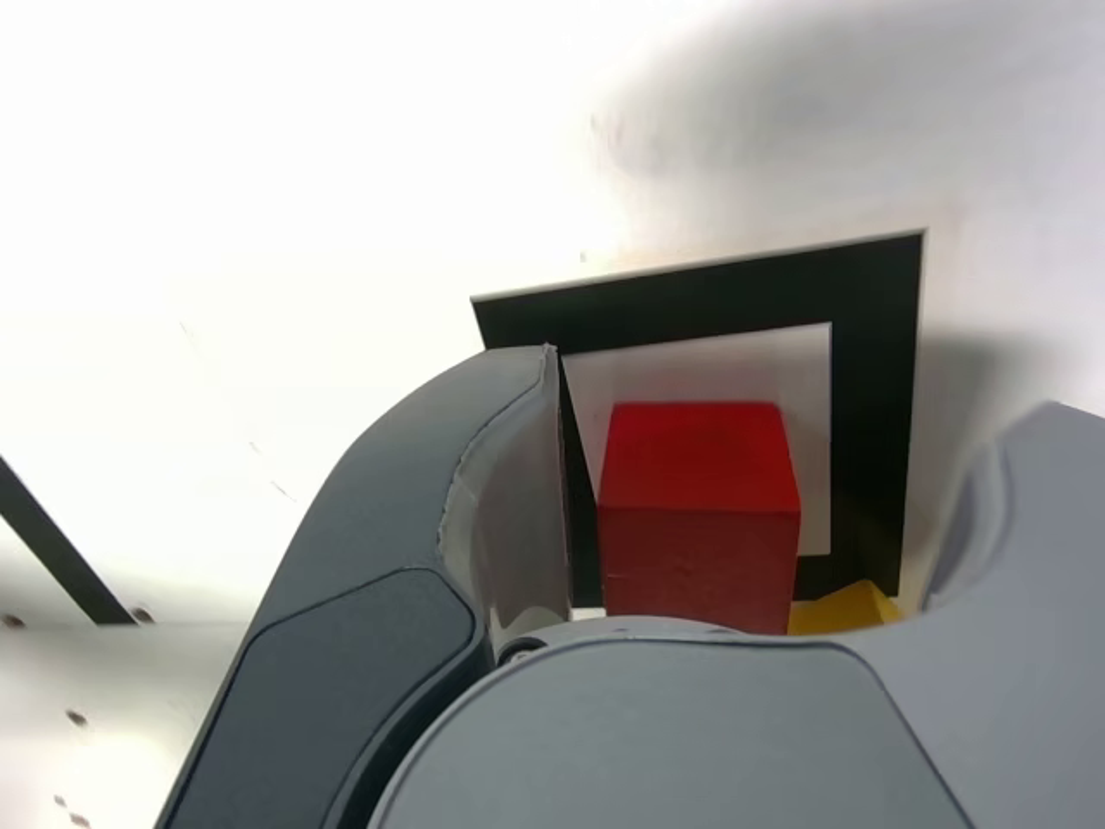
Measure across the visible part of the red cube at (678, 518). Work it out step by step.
Physical size ≈ 3.9 cm
Endpoints: (598, 518), (800, 518)
Size in pixels = 800 − 598 = 202 px
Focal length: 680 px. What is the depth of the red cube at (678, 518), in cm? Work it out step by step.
Distance from the camera = focal length × physical size / size in pixels = 680 × 3.9 / 202 = 13.1 cm
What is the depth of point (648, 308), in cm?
15.3
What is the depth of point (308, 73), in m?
0.14
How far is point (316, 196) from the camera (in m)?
0.15
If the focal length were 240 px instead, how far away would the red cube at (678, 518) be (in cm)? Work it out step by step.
Distance from the camera = focal length × physical size / size in pixels = 240 × 3.9 / 202 = 4.6 cm
